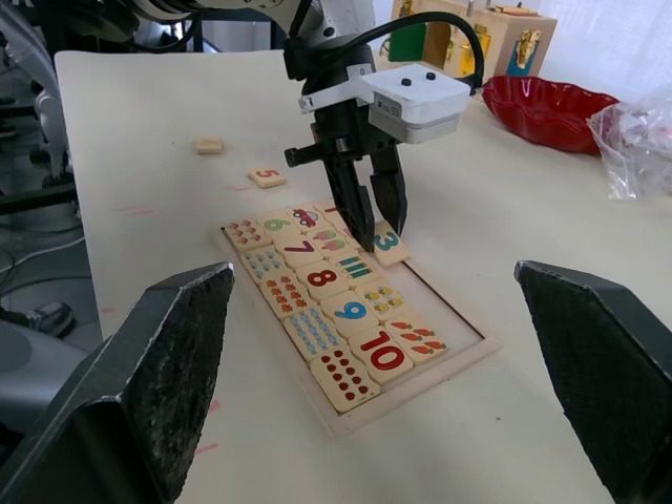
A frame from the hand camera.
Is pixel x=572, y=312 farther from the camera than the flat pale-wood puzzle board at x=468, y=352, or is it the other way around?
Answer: flat pale-wood puzzle board at x=468, y=352
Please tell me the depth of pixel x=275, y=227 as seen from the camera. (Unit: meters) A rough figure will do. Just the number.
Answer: 0.34
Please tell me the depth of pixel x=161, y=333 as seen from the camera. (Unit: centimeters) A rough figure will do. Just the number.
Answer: 6
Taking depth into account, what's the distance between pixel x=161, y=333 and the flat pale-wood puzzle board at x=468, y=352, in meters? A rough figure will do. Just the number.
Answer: 0.23
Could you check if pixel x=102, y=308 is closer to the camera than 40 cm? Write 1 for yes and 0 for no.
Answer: 1
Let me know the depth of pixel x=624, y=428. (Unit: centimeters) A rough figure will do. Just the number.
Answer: 7
